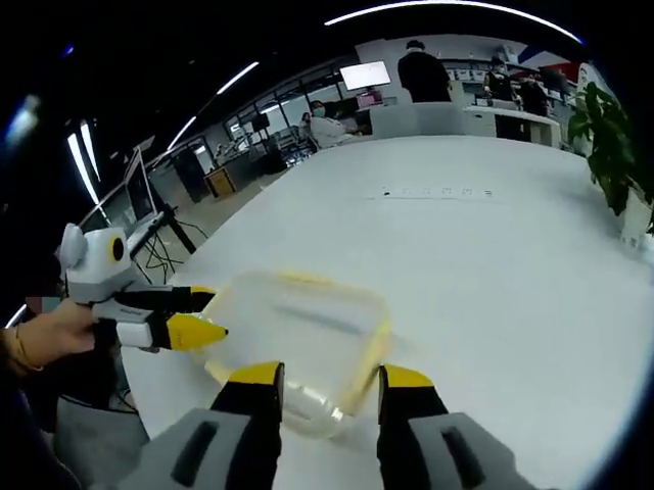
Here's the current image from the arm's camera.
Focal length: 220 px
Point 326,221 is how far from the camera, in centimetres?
about 40.2 centimetres

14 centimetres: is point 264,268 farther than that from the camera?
yes

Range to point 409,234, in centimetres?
about 29.6 centimetres

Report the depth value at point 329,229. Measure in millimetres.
about 375 millimetres

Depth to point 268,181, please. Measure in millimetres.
about 3863 millimetres

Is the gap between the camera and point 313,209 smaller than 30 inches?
yes

